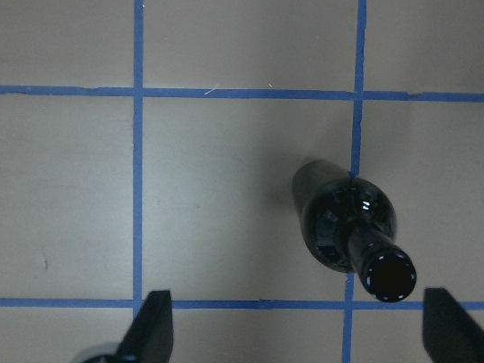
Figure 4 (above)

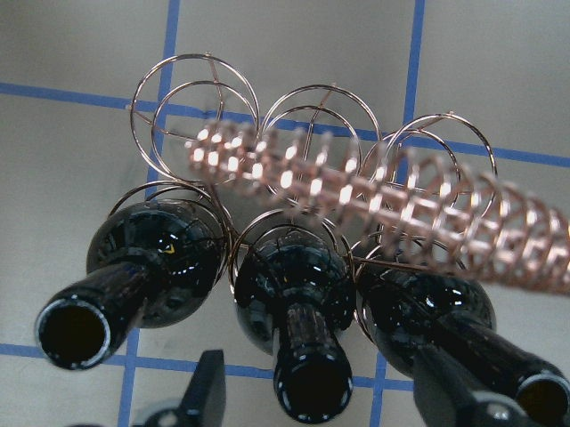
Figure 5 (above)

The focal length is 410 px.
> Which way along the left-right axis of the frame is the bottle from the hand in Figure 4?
right
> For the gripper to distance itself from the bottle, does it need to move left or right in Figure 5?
right
